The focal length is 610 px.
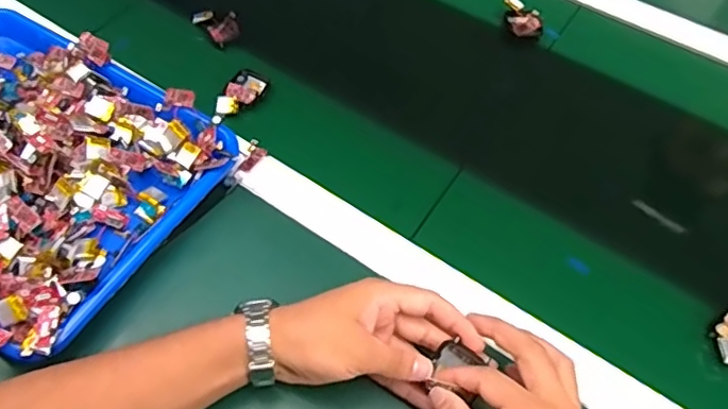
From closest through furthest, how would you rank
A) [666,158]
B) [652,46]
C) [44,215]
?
[44,215], [666,158], [652,46]

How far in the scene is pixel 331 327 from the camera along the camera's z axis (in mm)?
398

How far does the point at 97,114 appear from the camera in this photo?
0.529 m

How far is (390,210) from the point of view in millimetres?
545

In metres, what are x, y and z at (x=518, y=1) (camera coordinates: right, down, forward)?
(0.168, -0.224, 0.687)

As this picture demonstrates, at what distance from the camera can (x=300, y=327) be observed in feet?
1.303

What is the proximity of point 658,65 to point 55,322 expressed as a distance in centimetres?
129.9

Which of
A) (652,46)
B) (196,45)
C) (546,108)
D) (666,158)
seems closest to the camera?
(196,45)

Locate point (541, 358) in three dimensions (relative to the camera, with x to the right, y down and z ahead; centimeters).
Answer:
(10.8, 9.4, 39.4)

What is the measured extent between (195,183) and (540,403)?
30.5 centimetres

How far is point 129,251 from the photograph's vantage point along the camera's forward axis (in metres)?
0.457

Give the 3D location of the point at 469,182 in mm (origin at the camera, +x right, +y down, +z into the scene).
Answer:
(94, -21, 566)

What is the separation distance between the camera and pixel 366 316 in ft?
1.341

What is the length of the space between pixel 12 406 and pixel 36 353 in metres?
0.055

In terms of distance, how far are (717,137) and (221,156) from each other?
0.924 m

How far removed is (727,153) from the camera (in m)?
1.091

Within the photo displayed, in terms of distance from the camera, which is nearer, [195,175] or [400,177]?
[195,175]

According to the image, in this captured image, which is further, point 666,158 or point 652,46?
point 652,46

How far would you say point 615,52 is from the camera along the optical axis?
1358mm

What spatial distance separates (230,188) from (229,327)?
0.533 ft

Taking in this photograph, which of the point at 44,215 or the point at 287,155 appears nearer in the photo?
the point at 44,215

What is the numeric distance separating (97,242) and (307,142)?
0.678 ft

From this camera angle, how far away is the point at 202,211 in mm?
514
